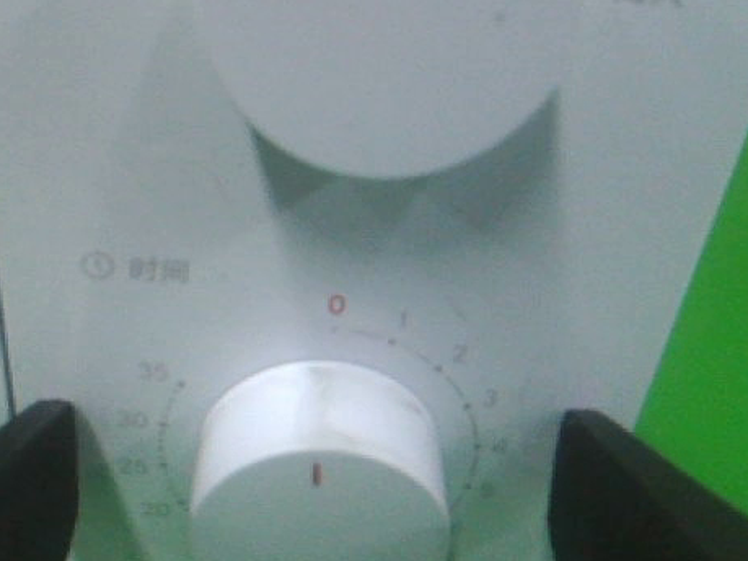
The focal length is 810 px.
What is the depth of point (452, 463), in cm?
12.5
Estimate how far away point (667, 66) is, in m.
0.097
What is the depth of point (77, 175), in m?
0.102
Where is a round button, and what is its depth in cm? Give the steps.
Pixel: (385, 28)
Opposite edges: (202, 33), (572, 33)
Size in pixels = 572 - 202 = 370 px
Actual size ≈ 3.5 cm
Distance from the camera = focal length * actual size / size in pixels = 810 * 3.5 / 370 = 7.7 cm
